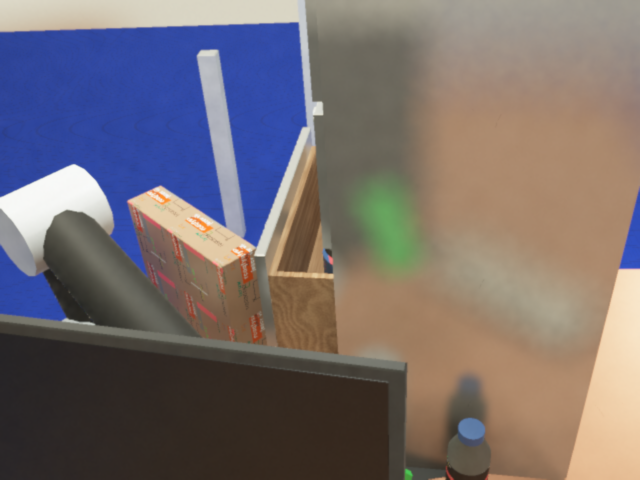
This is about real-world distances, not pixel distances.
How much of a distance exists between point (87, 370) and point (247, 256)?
0.385 metres

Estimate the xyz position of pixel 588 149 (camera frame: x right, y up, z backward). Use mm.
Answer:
(234, 79, -582)

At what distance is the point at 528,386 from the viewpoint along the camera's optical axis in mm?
760

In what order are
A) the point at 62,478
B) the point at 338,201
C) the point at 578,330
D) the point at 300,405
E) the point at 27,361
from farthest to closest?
1. the point at 578,330
2. the point at 338,201
3. the point at 62,478
4. the point at 27,361
5. the point at 300,405

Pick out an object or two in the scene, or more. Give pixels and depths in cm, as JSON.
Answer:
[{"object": "bottle", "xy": [468, 452], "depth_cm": 76.4}]

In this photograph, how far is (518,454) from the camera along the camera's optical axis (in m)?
0.831

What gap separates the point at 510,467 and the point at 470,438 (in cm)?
13.6

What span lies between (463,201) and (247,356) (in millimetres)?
330

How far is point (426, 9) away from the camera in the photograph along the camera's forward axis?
533 millimetres

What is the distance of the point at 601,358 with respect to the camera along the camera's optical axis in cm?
101.2

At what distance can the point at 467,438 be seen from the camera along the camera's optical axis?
75.4 centimetres

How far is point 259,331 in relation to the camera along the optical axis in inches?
33.72

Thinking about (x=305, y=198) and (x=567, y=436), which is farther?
(x=305, y=198)

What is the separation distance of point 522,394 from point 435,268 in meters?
0.207

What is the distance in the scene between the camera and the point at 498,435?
0.816m

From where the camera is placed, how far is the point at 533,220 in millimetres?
632

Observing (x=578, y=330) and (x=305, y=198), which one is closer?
(x=578, y=330)

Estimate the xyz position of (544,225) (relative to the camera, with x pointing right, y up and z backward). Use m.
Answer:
(0.213, 0.014, -0.633)
